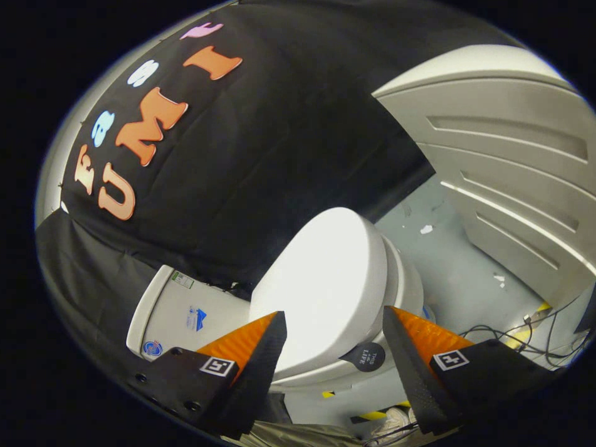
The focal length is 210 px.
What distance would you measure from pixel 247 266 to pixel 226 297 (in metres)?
0.587

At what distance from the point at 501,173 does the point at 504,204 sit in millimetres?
82

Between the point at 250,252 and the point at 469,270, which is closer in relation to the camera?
the point at 469,270

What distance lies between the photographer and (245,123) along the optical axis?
0.756m

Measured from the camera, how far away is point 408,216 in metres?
0.866

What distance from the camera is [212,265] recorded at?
3.800 feet

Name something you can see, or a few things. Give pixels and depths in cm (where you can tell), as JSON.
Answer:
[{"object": "round dark sticker", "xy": [366, 357]}, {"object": "tank", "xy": [177, 312], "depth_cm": 44.4}, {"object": "lid", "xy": [327, 281]}, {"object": "floor", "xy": [453, 267], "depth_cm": 54.7}]

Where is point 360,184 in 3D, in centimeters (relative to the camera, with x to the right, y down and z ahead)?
(29.6, -21.8, 94.0)

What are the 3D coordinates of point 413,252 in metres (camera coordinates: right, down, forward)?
(0.463, 0.135, 0.725)

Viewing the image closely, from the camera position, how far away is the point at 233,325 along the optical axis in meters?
0.514

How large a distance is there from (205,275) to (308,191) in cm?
89.0

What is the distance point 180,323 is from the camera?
0.422 m

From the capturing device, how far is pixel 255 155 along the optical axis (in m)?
0.835

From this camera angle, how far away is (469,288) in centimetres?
45.2

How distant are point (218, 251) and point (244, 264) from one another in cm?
18.3

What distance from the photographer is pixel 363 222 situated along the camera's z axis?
303 mm

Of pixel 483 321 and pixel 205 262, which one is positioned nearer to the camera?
pixel 483 321

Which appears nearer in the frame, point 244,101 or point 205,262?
point 244,101
